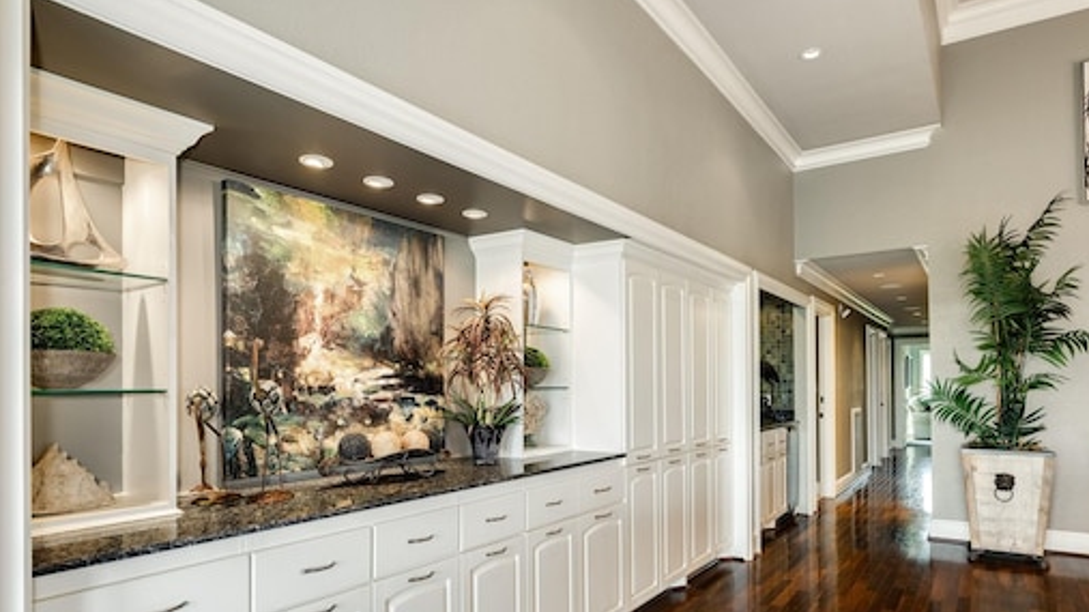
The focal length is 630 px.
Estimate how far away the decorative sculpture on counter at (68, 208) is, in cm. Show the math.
Edges: (35, 134), (97, 266)
True size ≈ 40.3 cm
Size in the image = sqrt((97 - 35)^2 + (266 - 134)^2) = 146 px
Distance = focal length * true size / size in the image = 630 * 40.3 / 146 = 173.9 cm
